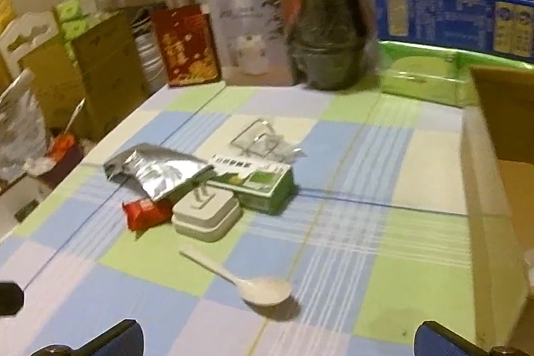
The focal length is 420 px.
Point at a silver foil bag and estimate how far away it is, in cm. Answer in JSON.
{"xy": [155, 173], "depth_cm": 48.4}
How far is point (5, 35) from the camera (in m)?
1.20
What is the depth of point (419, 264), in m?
0.39
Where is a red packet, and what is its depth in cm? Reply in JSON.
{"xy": [146, 213], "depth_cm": 47.3}
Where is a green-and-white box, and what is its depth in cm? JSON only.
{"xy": [257, 182], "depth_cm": 47.4}
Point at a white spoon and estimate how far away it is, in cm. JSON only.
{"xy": [250, 286], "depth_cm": 38.7}
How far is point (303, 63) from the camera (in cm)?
65.7
